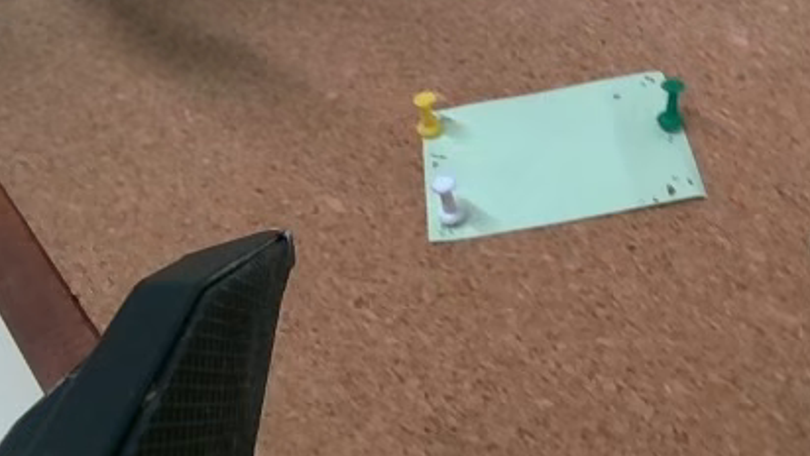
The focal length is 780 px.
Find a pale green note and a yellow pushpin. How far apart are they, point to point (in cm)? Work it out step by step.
Pale green note: at (580, 152), depth ≈ 22.1 cm
Yellow pushpin: at (429, 122), depth ≈ 23.1 cm
Difference in the image plane ≈ 4.5 cm
Depth difference = 23.1 - 22.1 = 1.0 cm
Straight-line distance = sqrt(difference in the image plane^2 + depth difference^2) = sqrt(4.5^2 + 1.0^2) = 4.6 cm
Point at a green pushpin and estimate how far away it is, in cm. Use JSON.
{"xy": [673, 85], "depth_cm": 21.7}
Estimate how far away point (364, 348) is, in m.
0.190
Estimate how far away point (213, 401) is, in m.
0.076
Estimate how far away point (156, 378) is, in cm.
6.6
